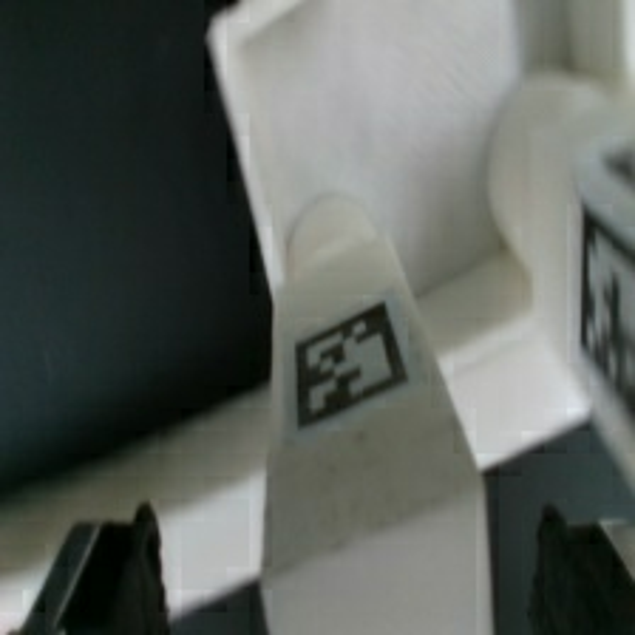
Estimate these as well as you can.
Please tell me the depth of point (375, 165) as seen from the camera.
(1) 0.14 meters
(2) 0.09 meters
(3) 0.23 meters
(1)
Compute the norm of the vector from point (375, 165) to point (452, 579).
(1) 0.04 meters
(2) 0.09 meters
(2)
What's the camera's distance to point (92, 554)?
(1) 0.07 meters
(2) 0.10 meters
(1)
